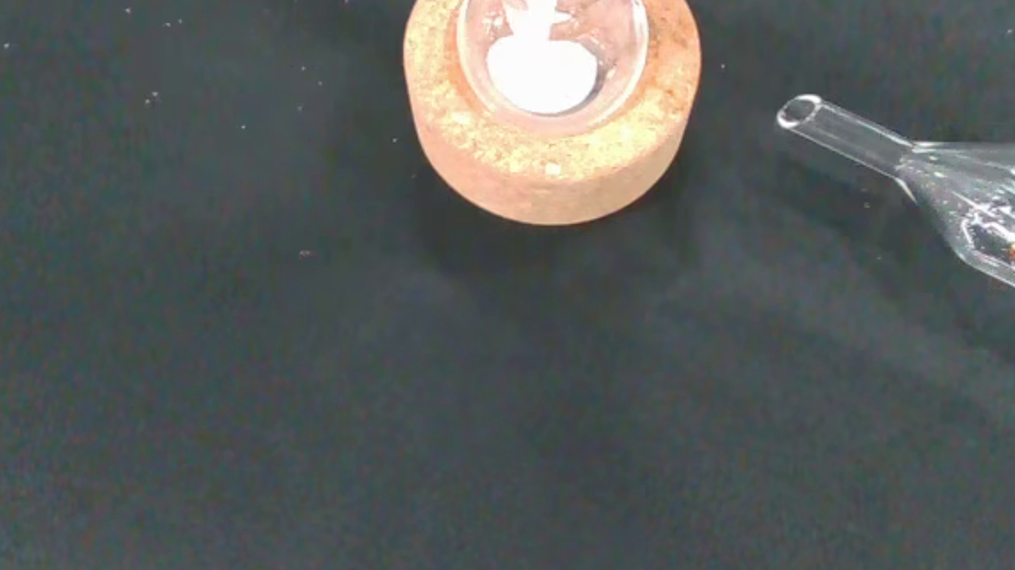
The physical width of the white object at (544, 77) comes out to 0.8 inches.
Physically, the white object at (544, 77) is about 1.1 inches in length.
